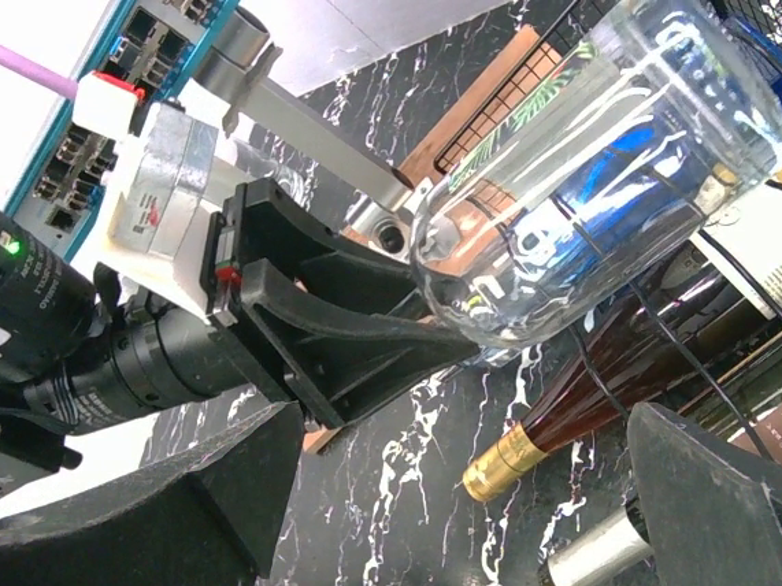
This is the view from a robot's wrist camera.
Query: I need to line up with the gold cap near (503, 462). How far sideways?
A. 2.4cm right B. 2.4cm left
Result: A.
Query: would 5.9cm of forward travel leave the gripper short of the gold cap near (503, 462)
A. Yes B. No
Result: A.
